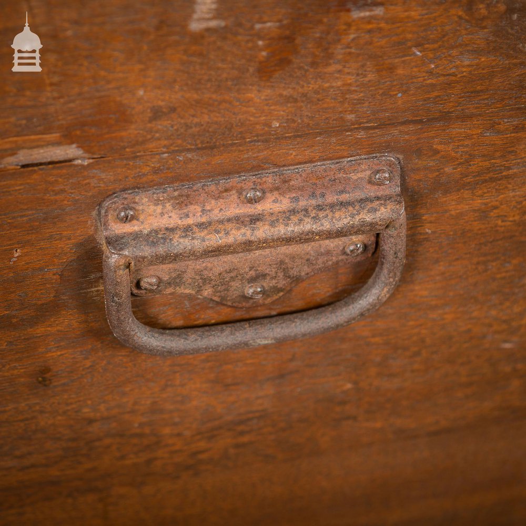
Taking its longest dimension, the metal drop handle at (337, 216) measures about 105 mm.
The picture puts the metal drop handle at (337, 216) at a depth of 274 mm.
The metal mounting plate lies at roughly 272 mm from the camera.
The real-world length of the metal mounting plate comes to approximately 101 mm.
